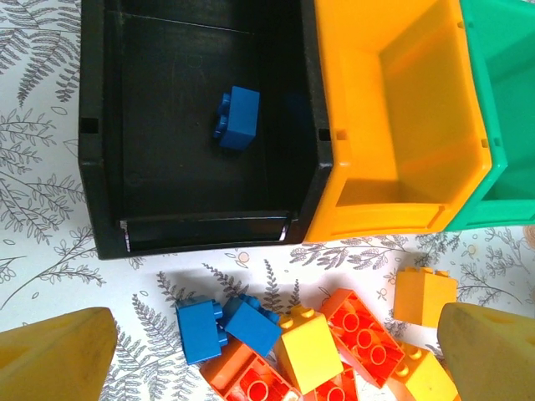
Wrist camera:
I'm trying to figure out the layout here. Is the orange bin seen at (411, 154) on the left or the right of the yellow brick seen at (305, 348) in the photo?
right
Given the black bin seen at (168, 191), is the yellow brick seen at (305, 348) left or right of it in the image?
right
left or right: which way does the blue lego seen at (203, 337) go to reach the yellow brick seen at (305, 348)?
right
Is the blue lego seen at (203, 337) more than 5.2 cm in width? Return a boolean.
false
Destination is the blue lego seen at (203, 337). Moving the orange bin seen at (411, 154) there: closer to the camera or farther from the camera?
closer
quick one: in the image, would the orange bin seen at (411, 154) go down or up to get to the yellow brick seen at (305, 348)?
down
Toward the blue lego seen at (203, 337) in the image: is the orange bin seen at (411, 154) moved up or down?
down
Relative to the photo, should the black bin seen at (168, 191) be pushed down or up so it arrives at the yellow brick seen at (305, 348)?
down
